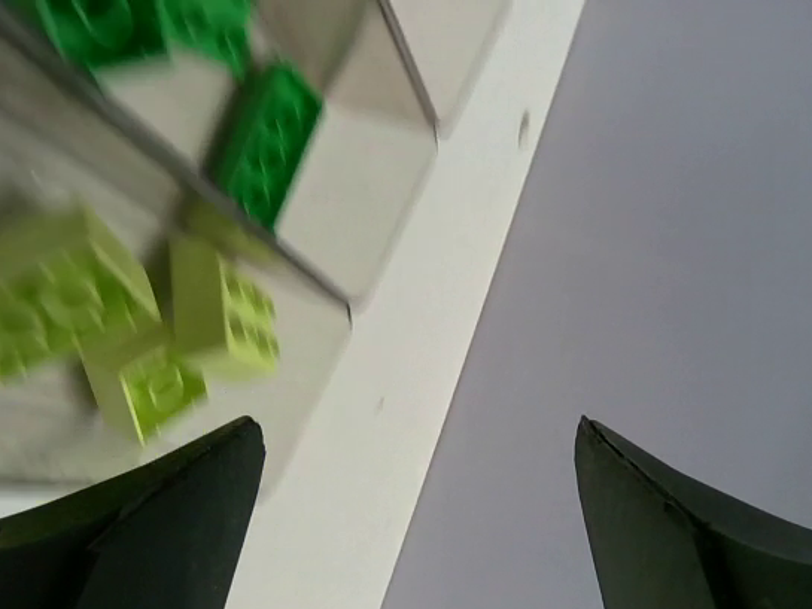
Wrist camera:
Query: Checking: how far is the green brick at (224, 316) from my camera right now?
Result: 0.192 meters
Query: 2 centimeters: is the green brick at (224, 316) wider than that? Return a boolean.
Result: true
